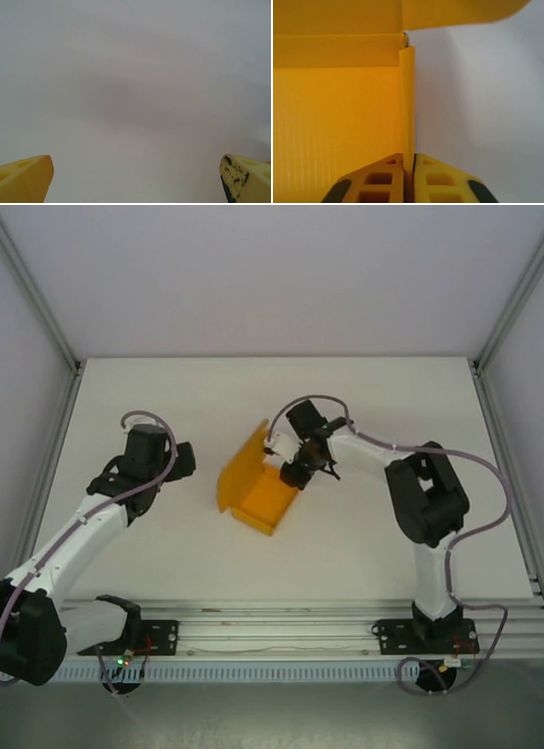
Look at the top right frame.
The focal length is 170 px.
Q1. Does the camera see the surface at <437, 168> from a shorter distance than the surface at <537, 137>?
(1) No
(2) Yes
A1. 2

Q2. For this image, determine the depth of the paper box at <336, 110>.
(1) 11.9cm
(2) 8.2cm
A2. 1

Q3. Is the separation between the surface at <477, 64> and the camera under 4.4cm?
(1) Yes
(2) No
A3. 2

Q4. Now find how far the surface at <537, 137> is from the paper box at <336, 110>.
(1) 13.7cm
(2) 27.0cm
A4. 1

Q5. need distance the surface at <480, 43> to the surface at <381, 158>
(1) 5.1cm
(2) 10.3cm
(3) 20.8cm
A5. 2

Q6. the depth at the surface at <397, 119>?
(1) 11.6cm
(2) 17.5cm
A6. 1

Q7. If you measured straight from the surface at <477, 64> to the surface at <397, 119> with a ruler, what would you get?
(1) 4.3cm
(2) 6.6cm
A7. 2

